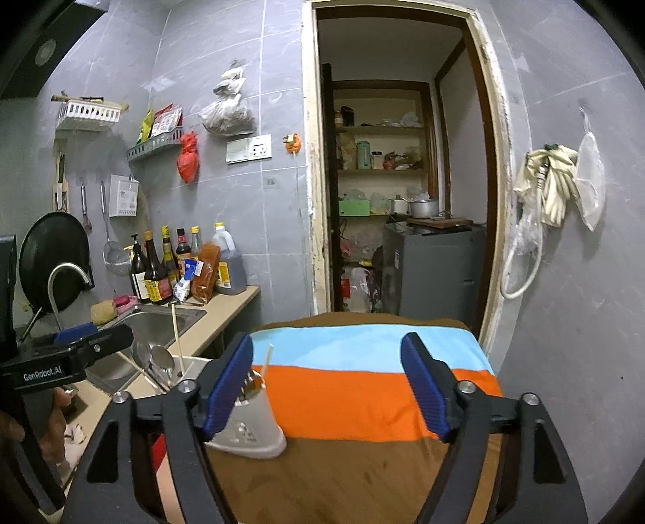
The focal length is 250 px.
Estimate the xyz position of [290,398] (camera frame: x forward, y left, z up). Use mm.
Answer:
(372, 56, -208)

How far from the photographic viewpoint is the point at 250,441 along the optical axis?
0.251 metres

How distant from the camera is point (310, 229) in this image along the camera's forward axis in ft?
2.721

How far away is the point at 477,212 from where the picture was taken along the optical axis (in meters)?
1.218

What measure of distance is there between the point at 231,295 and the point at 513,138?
1189 mm

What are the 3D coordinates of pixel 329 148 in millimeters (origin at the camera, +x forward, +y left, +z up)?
(1490, -34, 814)

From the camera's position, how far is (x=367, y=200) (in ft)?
6.443

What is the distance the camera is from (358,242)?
1999mm

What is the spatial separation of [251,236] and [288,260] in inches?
6.33

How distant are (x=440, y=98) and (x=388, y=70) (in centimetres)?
51.4

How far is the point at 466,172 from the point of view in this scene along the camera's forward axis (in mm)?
1315

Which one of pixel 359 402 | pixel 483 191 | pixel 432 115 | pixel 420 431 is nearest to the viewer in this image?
pixel 420 431

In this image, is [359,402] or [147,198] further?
[147,198]

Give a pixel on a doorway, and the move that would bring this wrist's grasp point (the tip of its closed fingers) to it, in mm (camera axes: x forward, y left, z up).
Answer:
[403, 181], offset (1836, -682, 815)

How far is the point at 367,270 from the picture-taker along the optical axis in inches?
72.74

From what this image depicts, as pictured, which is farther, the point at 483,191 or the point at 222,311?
the point at 483,191

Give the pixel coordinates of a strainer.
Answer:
(110, 245)

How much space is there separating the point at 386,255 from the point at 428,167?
90.3 cm

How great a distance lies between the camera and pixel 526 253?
67.9 centimetres
